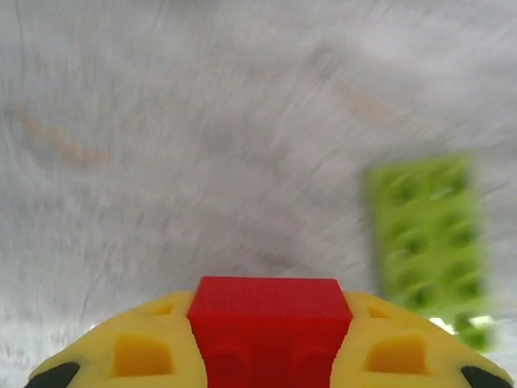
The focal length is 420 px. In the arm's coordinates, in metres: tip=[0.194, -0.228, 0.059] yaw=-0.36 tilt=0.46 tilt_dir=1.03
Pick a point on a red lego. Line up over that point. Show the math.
Red lego: at (267, 314)
Going straight down, the gripper lands at: (256, 275)
Error right in the picture ≈ -0.002 m
Error up in the picture ≈ 0.008 m, ignoring height (the point only appears below the landing spot because of the viewpoint)
Picture right, in the arm's axes = (cos(yaw), sin(yaw)) = (cos(-0.36), sin(-0.36)) = (0.936, -0.352)
Picture up, in the arm's axes = (-sin(yaw), cos(yaw)) = (0.352, 0.936)
Move = error right × picture right + error up × picture up = -0.002 × (0.936, -0.352) + 0.008 × (0.352, 0.936) = (0.001, 0.008) m
Goal = tip + move = (0.194, -0.228) + (0.001, 0.008) = (0.195, -0.220) m
Distance to move = √(0.001² + 0.008²) = 0.008 m
Lined up before the move (within 0.02 m)? 0.008 < 0.02, so yes
